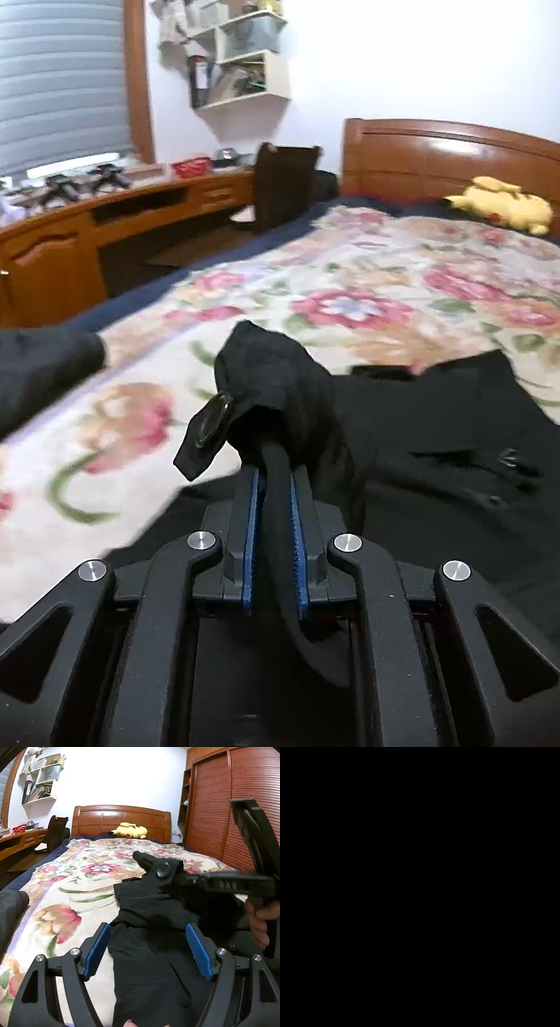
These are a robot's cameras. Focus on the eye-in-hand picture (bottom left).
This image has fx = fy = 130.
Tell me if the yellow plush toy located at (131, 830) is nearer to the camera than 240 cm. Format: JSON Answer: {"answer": true}
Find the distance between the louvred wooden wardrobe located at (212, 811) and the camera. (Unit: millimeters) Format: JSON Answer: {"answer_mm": 1110}
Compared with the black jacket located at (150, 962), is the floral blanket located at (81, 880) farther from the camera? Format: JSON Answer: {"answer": true}
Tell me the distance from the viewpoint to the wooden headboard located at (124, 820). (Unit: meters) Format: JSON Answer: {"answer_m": 1.690}
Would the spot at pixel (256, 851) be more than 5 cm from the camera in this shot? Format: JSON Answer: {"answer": true}
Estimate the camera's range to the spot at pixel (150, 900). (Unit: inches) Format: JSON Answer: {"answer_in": 14.7}
